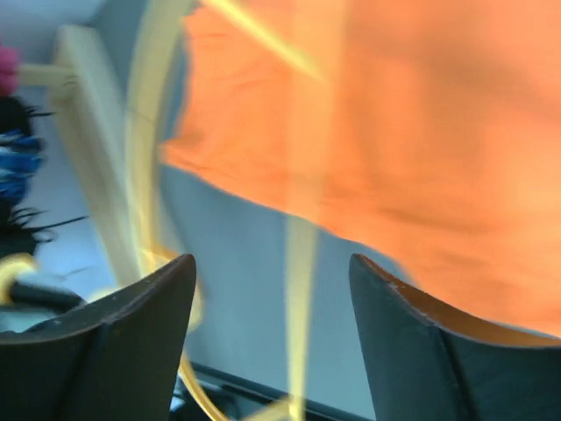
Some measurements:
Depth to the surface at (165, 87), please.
approx. 0.541 m
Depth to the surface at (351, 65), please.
approx. 0.293 m
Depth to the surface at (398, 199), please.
approx. 0.303 m
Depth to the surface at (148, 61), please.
approx. 0.558 m
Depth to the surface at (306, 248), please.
approx. 0.419 m
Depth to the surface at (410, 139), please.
approx. 0.282 m
